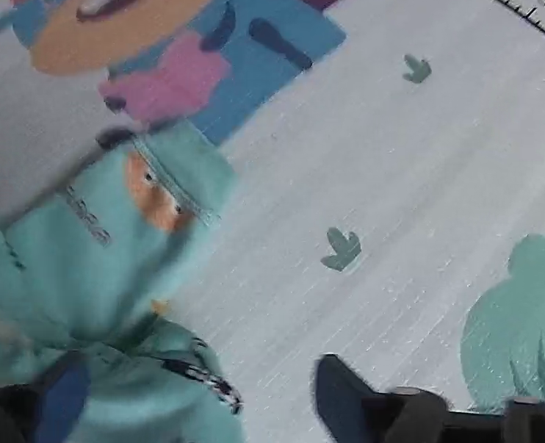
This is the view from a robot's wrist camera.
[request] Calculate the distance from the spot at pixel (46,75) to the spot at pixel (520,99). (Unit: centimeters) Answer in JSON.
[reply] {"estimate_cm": 32.6}
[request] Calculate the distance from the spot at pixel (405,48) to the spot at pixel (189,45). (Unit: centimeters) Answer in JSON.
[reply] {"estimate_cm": 14.8}
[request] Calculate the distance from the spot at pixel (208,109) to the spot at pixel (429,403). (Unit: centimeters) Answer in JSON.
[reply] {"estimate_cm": 26.9}
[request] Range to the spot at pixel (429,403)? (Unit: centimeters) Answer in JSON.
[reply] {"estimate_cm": 9.1}
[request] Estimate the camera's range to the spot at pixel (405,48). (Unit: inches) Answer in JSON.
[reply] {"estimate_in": 13.9}
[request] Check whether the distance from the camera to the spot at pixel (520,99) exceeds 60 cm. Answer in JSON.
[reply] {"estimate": false}
